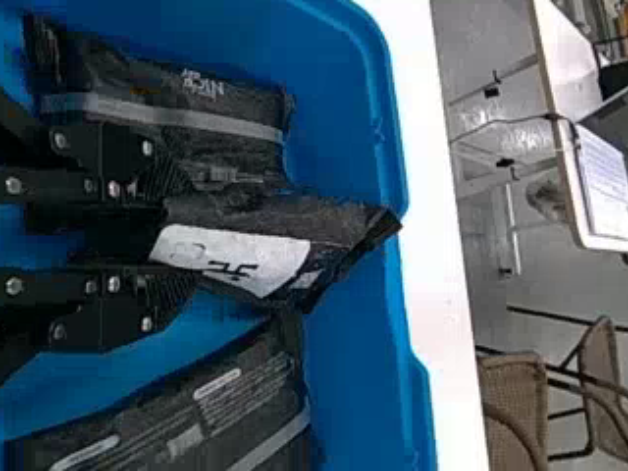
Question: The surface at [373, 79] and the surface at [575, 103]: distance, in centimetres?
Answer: 94.0 cm

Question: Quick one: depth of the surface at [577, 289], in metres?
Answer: 2.729 m

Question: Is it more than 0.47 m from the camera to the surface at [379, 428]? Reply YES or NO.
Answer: NO

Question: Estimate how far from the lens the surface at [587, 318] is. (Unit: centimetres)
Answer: 276.8 cm

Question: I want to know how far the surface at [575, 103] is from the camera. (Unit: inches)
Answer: 37.8 in

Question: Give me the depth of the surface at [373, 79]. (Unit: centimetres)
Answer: 25.0 cm

